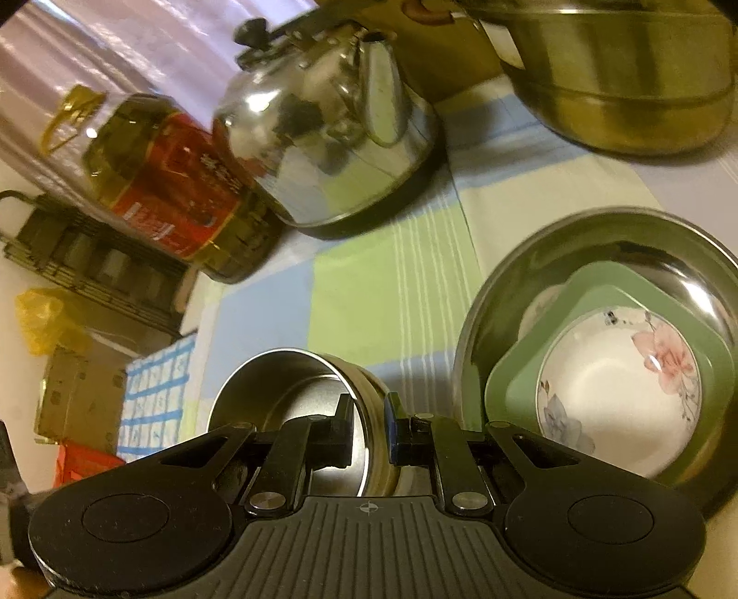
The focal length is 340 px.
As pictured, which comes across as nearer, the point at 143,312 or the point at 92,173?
the point at 92,173

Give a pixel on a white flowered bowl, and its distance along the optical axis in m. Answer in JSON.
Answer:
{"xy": [618, 391], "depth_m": 0.164}

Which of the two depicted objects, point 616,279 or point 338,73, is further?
point 338,73

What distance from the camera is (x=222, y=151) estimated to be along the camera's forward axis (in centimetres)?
31.7

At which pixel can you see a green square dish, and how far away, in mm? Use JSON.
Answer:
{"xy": [595, 294], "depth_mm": 194}

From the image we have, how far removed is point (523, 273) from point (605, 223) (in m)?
0.07

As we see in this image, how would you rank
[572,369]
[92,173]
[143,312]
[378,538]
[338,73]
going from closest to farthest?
[378,538] < [572,369] < [338,73] < [92,173] < [143,312]

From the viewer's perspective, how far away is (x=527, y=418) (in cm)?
19.2

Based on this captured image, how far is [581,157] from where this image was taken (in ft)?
0.81

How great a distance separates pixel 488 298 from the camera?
0.695 ft

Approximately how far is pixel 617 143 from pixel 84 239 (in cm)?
237.6

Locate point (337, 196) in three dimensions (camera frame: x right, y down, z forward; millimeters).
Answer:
(-29, -120, 323)

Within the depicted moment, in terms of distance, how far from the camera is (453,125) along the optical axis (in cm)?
35.9

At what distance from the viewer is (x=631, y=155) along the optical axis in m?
0.22

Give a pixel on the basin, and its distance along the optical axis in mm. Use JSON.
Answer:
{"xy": [508, 286], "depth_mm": 210}

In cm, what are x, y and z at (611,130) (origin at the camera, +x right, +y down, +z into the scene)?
(19.7, -15.3, 19.6)

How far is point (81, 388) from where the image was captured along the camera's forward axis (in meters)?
1.09

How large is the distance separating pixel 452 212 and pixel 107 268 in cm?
214.6

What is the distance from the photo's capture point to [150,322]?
1770 mm

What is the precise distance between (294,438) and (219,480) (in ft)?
0.08
